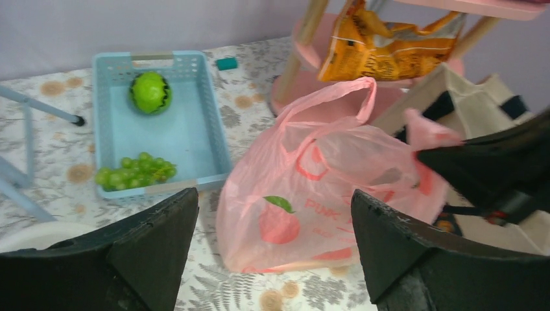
<question>please estimate depth for pixel (202, 71)
I need it in meters.</question>
<answer>0.602 m.</answer>
<question>nearer the camera? the teal block at (226, 63) or the blue basket at (168, 136)</question>
<answer>The blue basket.</answer>
<question>Let me know the depth of the round green fruit at (150, 92). I need it in meters.</question>
<answer>0.525 m.</answer>
<question>Tell me the distance from the viewpoint to pixel (329, 148). I need it in meters.</question>
<answer>0.343 m.</answer>
<question>Can you tell if pixel (128, 12) is closer to the camera than pixel (415, 212)? Yes or no?</question>
<answer>No.</answer>
<question>Along the viewing direction, how far away is pixel (63, 229) in meters?</question>
<answer>0.327 m.</answer>
